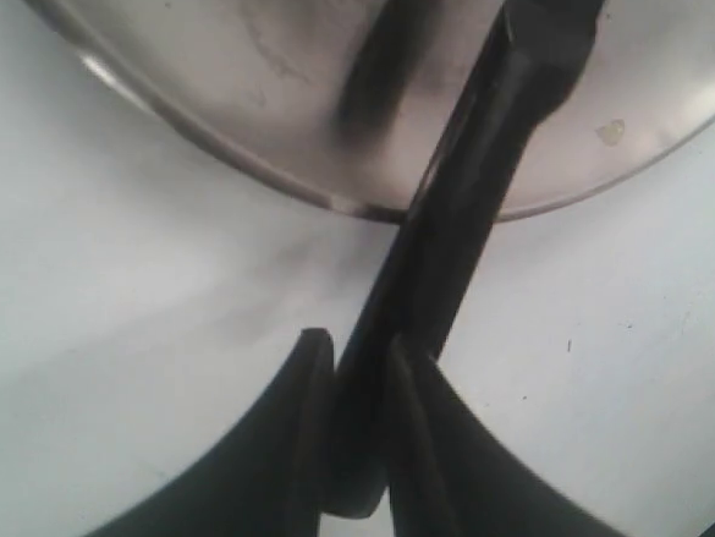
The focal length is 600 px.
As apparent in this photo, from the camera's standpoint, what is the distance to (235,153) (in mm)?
118

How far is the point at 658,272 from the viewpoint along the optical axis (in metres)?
0.244

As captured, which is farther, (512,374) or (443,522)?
(512,374)

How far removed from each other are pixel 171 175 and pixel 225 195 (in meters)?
0.012

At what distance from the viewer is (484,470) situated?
75 millimetres

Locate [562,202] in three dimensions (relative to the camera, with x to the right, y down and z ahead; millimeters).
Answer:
(62, -20, 182)

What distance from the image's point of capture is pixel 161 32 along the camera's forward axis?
0.327 ft

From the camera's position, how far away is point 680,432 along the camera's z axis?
0.337 metres

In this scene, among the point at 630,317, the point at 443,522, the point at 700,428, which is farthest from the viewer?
the point at 700,428

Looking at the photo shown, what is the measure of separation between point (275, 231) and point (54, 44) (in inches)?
2.28

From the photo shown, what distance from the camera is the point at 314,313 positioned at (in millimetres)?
158

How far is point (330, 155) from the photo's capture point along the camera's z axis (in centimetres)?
12.8

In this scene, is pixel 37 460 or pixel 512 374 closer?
pixel 37 460

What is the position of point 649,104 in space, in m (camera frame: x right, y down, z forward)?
(0.090, -0.051, 0.183)

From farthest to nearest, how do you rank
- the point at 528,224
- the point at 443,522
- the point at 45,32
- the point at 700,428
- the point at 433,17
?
the point at 700,428, the point at 528,224, the point at 433,17, the point at 45,32, the point at 443,522

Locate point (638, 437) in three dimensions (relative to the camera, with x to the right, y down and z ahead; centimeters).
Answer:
(14.3, 8.5, 31.0)

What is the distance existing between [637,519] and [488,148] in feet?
1.099

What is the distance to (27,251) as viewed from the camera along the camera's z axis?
11.3 centimetres

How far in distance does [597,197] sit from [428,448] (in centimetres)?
14.7

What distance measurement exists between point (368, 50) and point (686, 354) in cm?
25.0

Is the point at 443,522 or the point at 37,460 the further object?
the point at 37,460

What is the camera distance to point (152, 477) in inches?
6.14
